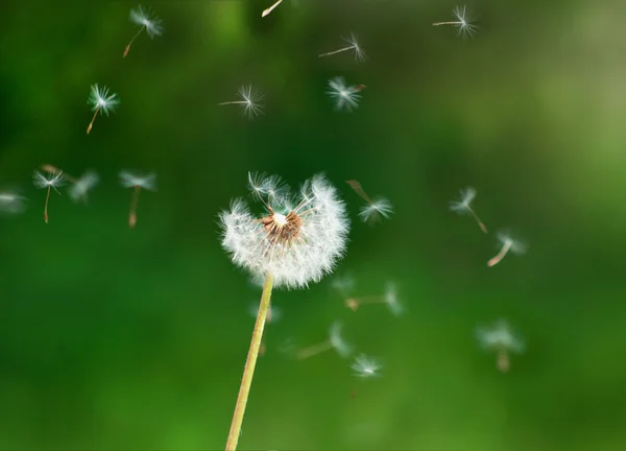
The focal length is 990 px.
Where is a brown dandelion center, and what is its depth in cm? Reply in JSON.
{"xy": [282, 227], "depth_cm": 31.0}
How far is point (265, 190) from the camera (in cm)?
33.9
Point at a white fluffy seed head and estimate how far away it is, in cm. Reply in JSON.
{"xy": [287, 231], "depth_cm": 31.2}
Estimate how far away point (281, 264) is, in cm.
30.9
